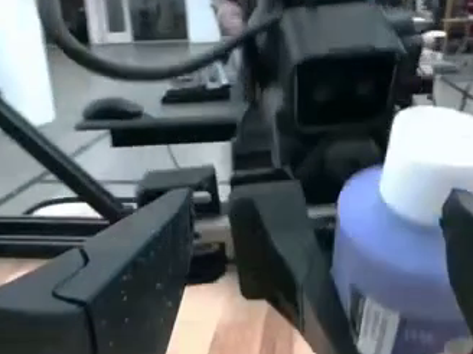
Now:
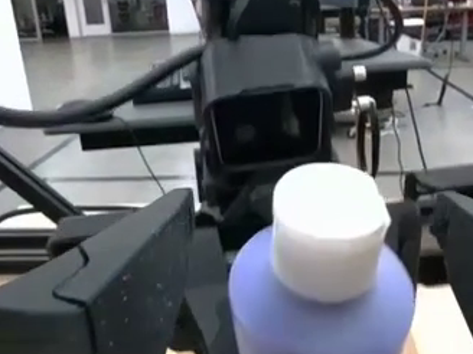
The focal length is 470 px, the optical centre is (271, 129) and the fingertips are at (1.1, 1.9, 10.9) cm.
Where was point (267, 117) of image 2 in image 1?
[343, 79]
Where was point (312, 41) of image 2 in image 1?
[384, 9]
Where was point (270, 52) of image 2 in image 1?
[349, 17]
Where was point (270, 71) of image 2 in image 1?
[351, 33]
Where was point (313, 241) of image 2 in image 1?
[428, 167]
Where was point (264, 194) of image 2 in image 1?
[340, 152]
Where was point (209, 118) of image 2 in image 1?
[292, 79]
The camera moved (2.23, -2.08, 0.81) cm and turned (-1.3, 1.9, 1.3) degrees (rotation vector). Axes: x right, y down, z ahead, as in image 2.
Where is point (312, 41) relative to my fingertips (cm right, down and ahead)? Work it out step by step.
In image 1: (384, 9)
Lens distortion: small
Corrected for the turn = (384, 9) rotated by (1.3, -1.9, -1.3) degrees = (365, -4)
Shift in x = 365 - 312 = 53 px
Pixels from centre = 365 - 271 = 94 px
Depth = (focal length * move right - pixels from centre * move ahead) / shift = (470 * 2.23 - 94 * 0.81) / 53 = (1048.1 - 76.14) / 53 = 971.96 / 53 = 18.3 cm
Right of the camera = (x - centre x) * depth / focal length = (312 - 271) * 18.3 / 470 = 1.6 cm
Down from the camera = (y - centre y) * depth / focal length = (41 - 129) * 18.3 / 470 = -3.4 cm
Offset = (right, down, depth) - fingertips = (1.6, -3.4, 18.3) - (1.1, 1.9, 10.9) = (0.5, -5.3, 7.4) cm
Between the fingers? no
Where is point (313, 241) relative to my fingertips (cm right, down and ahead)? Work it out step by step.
In image 1: (428, 167)
Lens distortion: small
Corrected for the turn = (428, 167) rotated by (1.3, -1.9, -1.3) degrees = (411, 153)
Shift in x = 411 - 313 = 98 px
Pixels from centre = 411 - 271 = 140 px
Depth = (focal length * move right - pixels from centre * move ahead) / shift = (470 * 2.23 - 140 * 0.81) / 98 = (1048.1 - 113.4) / 98 = 934.7 / 98 = 9.5 cm
Right of the camera = (x - centre x) * depth / focal length = (313 - 271) * 9.5 / 470 = 0.8 cm
Down from the camera = (y - centre y) * depth / focal length = (241 - 129) * 9.5 / 470 = 2.3 cm
Offset = (right, down, depth) - fingertips = (0.8, 2.3, 9.5) - (1.1, 1.9, 10.9) = (-0.3, 0.4, -1.4) cm
Between the fingers? yes
